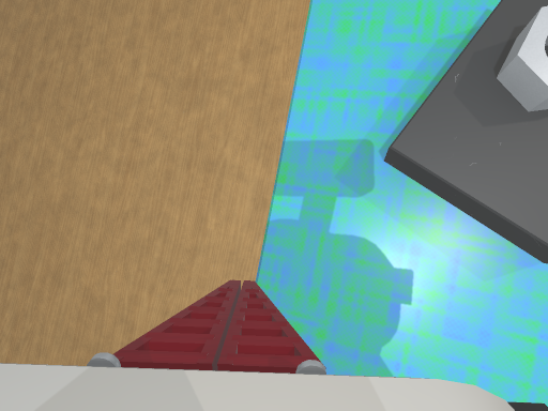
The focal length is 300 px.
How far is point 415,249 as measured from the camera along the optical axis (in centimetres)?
15.1

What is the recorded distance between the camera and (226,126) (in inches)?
44.42

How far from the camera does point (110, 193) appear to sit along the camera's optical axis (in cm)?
124.4

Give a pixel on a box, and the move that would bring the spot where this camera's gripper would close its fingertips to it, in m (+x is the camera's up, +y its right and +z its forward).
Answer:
(484,138), offset (0.057, 0.097, 0.020)

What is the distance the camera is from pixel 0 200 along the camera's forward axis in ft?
4.628

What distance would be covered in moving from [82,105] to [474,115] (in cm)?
157.6

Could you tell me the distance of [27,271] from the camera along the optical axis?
4.356 feet

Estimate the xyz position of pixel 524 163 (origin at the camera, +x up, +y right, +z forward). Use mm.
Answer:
(17, 99, 118)

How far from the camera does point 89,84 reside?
1328mm

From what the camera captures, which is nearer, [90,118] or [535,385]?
[535,385]

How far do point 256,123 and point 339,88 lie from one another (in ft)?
3.160

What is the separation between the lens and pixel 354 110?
0.542ft

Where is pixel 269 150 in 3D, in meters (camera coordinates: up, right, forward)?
(0.199, -0.017, 1.074)

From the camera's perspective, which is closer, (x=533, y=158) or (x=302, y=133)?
(x=533, y=158)

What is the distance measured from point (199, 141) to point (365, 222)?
108.1 centimetres

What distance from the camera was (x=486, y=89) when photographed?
0.407ft

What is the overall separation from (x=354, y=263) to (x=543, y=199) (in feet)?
0.268

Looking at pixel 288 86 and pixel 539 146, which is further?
pixel 288 86
